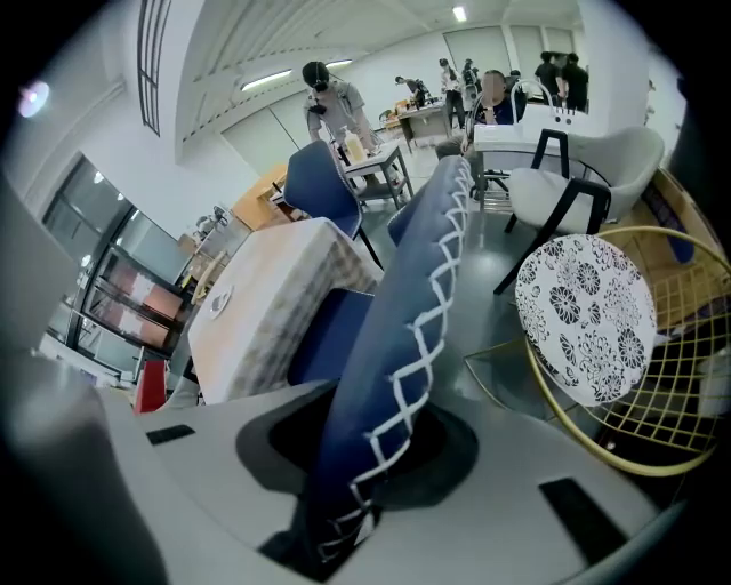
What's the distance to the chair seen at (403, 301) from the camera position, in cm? 6.5
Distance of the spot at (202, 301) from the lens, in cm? 84.4
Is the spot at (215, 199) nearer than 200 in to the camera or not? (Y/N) Y
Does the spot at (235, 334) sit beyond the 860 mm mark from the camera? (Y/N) N
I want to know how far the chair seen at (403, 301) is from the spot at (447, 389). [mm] 797
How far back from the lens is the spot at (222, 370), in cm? 34.9
